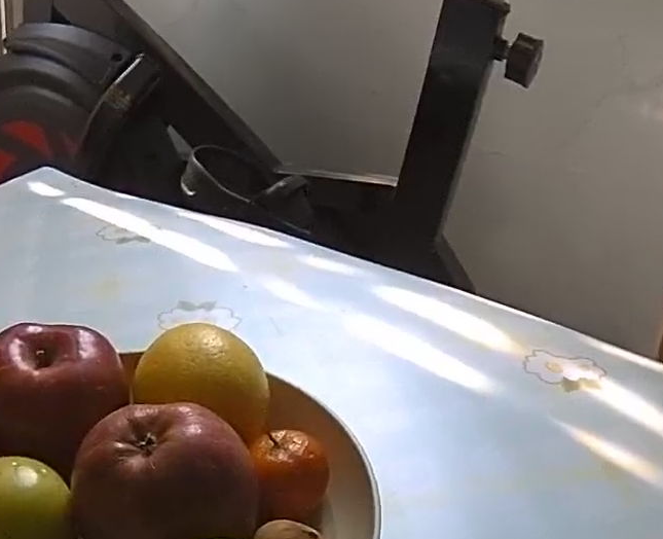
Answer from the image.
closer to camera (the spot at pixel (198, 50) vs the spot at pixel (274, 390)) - the spot at pixel (274, 390)
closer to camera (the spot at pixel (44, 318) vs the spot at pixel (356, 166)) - the spot at pixel (44, 318)
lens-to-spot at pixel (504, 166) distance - 110 cm
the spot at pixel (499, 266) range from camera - 116 cm
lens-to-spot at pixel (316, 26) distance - 114 cm
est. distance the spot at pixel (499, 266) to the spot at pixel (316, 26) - 45 cm
